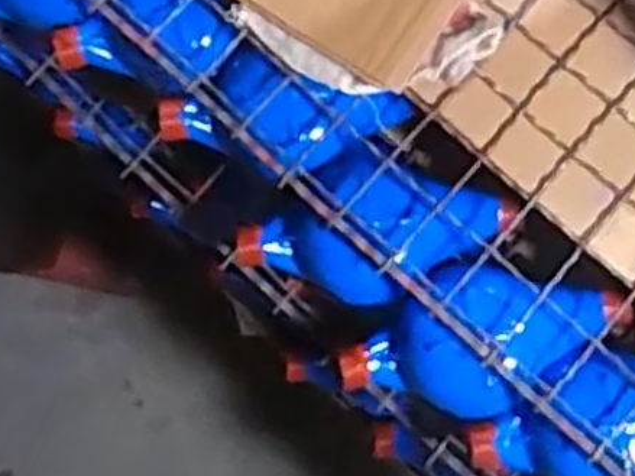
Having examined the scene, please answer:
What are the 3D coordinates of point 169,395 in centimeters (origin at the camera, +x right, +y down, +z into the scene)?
(-17.6, 18.6, 120.9)

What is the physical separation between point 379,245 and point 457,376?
0.084m

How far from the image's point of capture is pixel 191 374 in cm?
121.2

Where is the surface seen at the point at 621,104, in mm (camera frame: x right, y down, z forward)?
(165, -73, 561)

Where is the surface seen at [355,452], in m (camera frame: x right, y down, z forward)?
(0.041, 0.242, 1.170)

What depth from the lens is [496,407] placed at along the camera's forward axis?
56.5cm

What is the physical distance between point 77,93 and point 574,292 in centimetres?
32.7

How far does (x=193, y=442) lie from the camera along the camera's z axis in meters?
1.196

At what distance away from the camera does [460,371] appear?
558mm

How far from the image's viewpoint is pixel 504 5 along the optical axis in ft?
1.854

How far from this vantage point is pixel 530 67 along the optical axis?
22.08 inches

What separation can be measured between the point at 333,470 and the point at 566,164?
69.3cm

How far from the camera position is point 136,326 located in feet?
4.004

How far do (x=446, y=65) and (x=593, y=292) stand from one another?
150 millimetres

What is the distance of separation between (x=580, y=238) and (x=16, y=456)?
2.786 feet

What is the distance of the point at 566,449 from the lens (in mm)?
551

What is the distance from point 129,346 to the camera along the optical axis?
1.219m
